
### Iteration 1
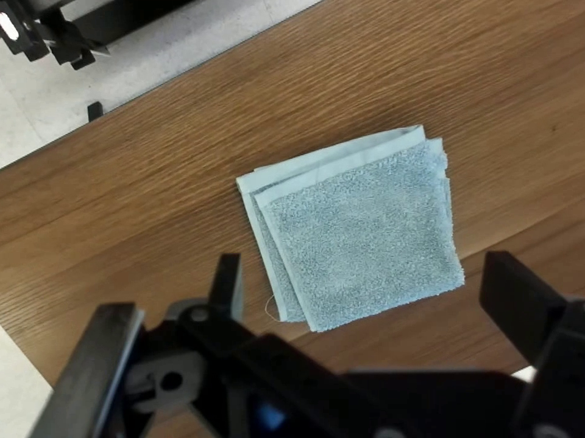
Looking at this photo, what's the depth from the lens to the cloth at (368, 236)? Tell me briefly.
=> Maybe 42.8 cm.
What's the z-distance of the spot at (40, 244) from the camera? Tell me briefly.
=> 41.6 cm.

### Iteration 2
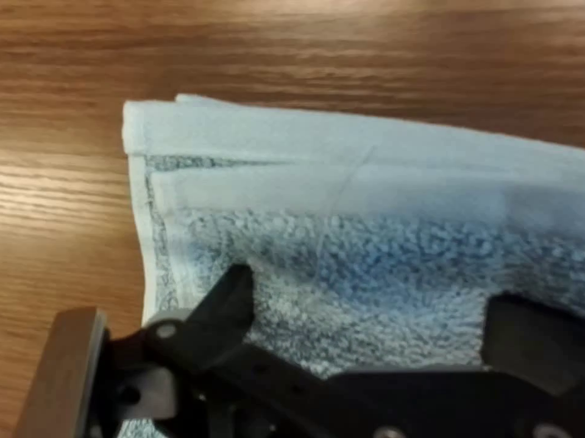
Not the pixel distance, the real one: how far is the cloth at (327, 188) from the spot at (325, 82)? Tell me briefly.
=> roughly 3.3 cm
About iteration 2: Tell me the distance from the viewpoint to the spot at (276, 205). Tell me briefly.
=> 14.5 cm or so.

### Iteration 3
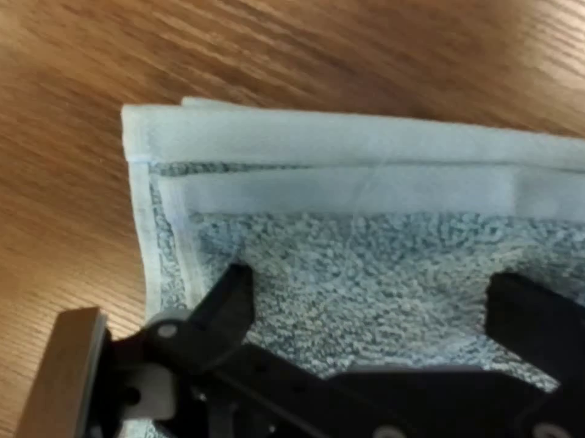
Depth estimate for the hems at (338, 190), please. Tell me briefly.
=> Roughly 13.9 cm.
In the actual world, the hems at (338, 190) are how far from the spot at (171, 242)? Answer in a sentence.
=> That's roughly 5.9 cm.
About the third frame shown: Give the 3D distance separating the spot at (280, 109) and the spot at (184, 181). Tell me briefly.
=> Approximately 3.8 cm.
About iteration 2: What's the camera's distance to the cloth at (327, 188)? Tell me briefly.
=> 14.0 cm, roughly.
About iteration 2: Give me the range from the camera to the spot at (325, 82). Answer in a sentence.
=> I'd estimate 13.9 cm.
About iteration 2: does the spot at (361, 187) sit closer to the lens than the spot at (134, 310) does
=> Yes.
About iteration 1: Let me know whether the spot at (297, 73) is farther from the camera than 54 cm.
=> No.
